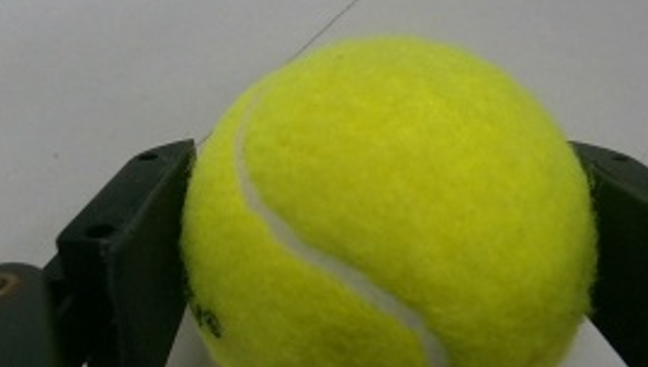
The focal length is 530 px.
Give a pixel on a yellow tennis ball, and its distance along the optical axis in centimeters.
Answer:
(391, 236), 5.4 centimeters

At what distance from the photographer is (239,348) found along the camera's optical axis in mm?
63

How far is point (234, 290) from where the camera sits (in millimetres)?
61

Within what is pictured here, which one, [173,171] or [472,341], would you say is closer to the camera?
[472,341]

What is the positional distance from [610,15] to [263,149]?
15.2cm

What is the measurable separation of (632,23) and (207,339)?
16.6 centimetres

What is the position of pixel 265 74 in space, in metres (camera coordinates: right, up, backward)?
(-0.015, 0.028, -0.138)

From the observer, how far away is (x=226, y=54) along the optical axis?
139 millimetres

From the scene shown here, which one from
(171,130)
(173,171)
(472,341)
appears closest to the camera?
(472,341)

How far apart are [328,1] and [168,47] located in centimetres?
4.6

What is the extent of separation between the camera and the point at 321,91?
0.06 meters

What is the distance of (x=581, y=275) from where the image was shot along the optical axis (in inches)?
2.53

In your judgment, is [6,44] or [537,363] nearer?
[537,363]

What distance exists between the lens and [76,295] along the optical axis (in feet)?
0.24

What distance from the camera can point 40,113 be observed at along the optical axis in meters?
0.12

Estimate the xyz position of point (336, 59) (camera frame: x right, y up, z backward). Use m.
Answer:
(0.002, 0.015, -0.067)

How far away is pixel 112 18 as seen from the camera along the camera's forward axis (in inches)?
5.44

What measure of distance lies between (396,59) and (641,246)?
0.161ft
